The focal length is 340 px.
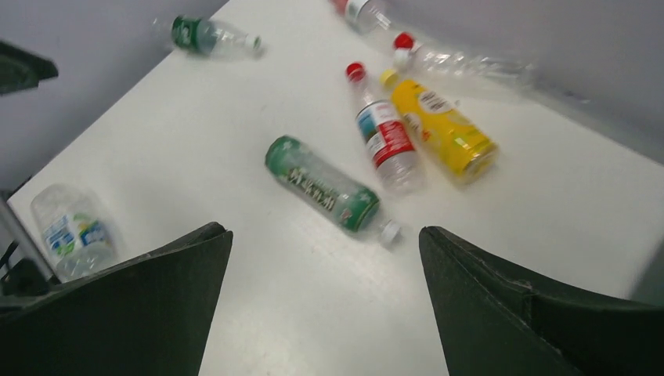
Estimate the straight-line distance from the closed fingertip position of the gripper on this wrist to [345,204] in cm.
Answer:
29.5

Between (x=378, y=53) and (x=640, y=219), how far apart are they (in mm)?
456

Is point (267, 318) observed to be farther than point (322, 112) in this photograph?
No

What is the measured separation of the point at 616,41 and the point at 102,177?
0.801 meters

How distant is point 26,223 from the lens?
0.592 meters

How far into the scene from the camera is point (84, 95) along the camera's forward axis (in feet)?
2.142

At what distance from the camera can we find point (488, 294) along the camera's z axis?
0.278 feet

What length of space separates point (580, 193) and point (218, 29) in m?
0.657

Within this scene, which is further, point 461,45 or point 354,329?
point 461,45

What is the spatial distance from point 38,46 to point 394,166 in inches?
24.22

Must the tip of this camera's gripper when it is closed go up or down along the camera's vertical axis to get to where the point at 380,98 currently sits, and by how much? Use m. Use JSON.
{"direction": "up", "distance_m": 0.159}

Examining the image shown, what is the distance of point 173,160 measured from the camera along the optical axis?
0.590m

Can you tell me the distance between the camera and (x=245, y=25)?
0.684 metres

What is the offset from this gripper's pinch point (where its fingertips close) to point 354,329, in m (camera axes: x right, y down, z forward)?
(0.035, 0.171, 0.296)

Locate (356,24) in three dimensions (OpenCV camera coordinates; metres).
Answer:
(0.049, -0.289, 0.600)

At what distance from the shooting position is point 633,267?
0.419 m

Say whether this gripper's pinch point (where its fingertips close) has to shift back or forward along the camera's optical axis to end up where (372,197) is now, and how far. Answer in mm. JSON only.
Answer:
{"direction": "forward", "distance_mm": 299}

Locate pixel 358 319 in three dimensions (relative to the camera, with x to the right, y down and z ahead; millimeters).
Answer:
(38, 177, 449)

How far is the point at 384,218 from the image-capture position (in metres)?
0.492

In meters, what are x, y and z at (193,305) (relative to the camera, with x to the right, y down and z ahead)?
(-0.045, 0.039, 0.110)

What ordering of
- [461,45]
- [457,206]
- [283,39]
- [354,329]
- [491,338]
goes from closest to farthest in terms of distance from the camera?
1. [491,338]
2. [354,329]
3. [457,206]
4. [461,45]
5. [283,39]

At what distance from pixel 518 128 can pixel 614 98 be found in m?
0.125

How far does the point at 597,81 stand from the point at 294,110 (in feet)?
1.480

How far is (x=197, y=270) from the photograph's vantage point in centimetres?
11.3

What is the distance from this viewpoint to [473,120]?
1.729ft

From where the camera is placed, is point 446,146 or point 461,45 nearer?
point 446,146

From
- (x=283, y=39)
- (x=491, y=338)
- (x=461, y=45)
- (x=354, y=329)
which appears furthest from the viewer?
(x=283, y=39)
